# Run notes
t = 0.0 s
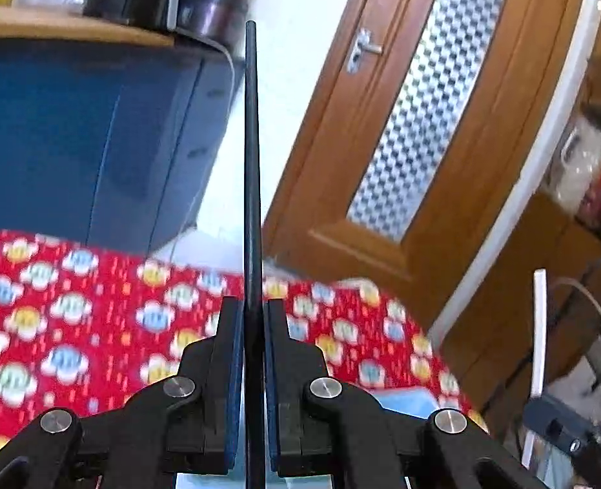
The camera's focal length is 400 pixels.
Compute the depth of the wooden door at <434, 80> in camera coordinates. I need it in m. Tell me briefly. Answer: Roughly 1.346 meters.
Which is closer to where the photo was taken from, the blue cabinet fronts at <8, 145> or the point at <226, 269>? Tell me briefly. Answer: The blue cabinet fronts at <8, 145>.
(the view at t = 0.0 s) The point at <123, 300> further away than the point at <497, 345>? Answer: No
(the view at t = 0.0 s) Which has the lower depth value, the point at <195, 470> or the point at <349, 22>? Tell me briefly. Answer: the point at <195, 470>
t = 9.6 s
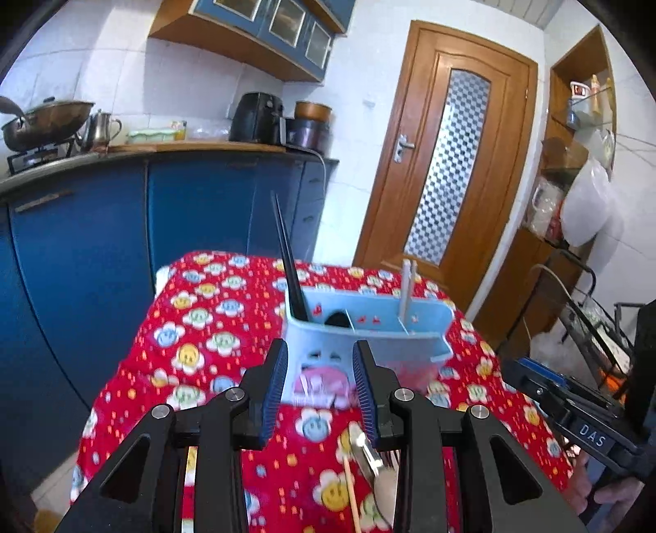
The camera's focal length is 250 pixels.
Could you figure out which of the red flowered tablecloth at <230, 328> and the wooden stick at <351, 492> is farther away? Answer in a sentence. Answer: It would be the red flowered tablecloth.
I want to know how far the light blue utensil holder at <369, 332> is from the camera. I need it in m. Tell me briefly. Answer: 0.205 meters or so.
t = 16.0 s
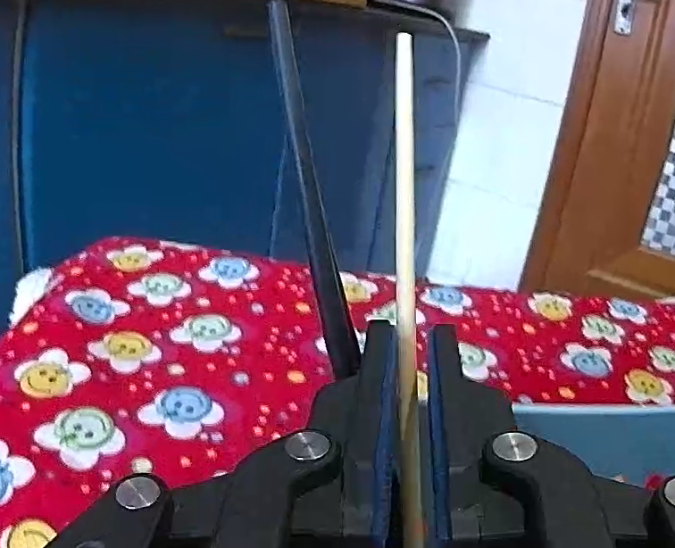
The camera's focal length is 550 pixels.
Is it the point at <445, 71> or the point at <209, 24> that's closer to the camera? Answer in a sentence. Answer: The point at <209, 24> is in front.
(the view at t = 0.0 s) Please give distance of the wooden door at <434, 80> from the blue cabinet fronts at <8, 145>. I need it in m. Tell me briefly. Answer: About 1.370 meters.
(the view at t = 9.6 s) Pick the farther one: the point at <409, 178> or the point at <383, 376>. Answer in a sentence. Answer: The point at <409, 178> is more distant.
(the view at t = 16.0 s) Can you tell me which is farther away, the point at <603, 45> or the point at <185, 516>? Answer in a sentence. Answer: The more distant is the point at <603, 45>.
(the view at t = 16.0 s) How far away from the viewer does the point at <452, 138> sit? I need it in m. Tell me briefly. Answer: Depth: 1.500 meters.
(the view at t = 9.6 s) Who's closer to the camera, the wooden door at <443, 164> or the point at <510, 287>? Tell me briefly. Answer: The point at <510, 287>, by the look of it.
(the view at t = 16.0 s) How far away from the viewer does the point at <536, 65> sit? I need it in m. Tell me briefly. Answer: 1.338 meters or so.
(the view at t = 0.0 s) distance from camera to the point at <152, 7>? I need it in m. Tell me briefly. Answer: 0.940 meters, roughly.
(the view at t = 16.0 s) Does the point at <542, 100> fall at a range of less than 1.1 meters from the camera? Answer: No
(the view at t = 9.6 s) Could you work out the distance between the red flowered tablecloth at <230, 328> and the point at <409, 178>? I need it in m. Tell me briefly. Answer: ~1.414 meters
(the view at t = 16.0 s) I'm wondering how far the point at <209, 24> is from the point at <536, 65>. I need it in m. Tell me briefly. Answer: roughly 1.008 meters
